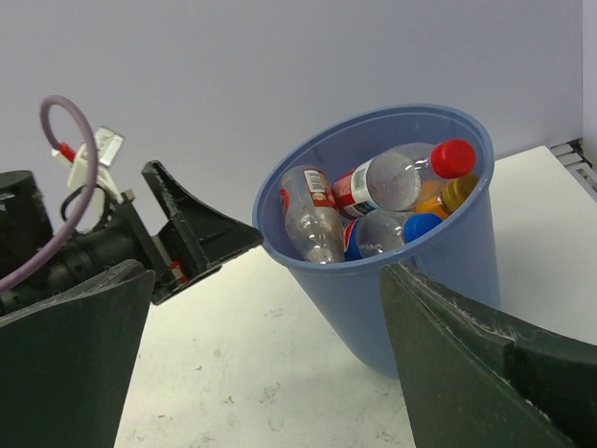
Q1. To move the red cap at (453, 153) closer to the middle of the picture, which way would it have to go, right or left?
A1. left

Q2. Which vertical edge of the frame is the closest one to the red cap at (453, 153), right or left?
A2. right

